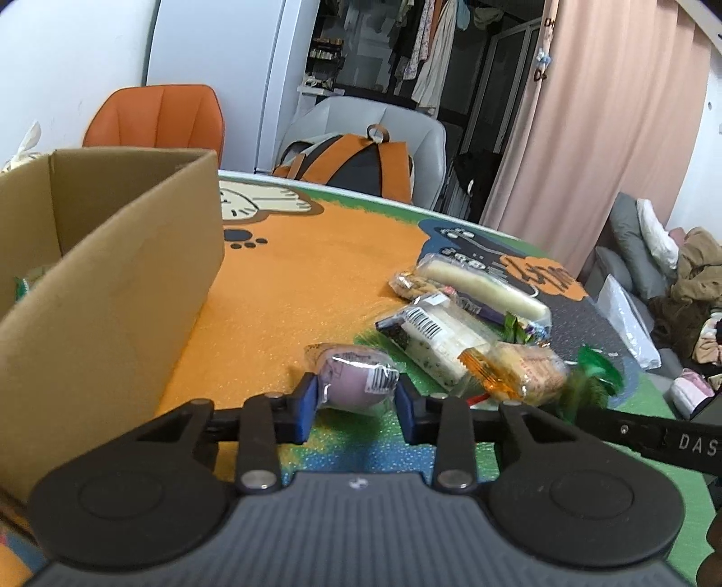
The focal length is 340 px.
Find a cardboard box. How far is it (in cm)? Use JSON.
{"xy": [113, 289], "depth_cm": 8.8}
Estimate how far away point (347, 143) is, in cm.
79.5
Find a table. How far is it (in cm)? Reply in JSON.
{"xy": [293, 289], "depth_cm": 26.1}
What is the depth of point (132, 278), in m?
0.100
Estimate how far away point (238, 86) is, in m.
0.892
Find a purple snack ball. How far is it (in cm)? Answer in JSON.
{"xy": [357, 377], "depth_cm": 14.3}
